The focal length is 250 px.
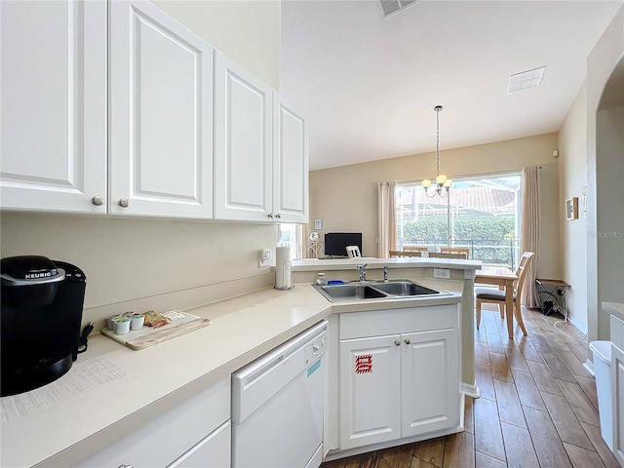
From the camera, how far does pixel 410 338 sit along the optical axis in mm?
1446

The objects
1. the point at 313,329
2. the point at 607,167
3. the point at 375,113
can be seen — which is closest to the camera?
the point at 313,329

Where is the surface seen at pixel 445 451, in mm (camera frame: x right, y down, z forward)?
(768, 1258, 1471)

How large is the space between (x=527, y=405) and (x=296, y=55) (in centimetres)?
353

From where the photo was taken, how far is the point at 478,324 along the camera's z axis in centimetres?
323

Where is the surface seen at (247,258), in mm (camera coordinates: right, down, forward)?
(-422, 162, 1659)

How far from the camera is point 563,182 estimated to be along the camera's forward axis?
400 cm

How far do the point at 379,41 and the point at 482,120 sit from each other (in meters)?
2.47

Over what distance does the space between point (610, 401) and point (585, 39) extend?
295 cm

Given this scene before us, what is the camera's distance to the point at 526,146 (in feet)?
14.5

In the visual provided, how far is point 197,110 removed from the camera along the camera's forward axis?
3.45 ft

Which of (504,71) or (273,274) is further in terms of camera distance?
(504,71)

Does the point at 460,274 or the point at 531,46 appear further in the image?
the point at 531,46

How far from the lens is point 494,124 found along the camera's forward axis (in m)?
3.97

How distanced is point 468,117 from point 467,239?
2.31 metres

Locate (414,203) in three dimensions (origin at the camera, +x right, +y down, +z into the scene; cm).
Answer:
(225, -67, 558)

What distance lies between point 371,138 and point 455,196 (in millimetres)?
2082

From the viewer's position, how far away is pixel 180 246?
1.29 meters

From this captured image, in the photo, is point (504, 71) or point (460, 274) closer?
point (460, 274)

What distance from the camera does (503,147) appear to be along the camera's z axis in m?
4.59

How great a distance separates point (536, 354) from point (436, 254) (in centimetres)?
140

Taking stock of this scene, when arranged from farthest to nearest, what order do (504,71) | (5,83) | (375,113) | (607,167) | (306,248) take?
(306,248) > (375,113) > (504,71) > (607,167) > (5,83)

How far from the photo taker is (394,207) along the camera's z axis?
5.62 meters
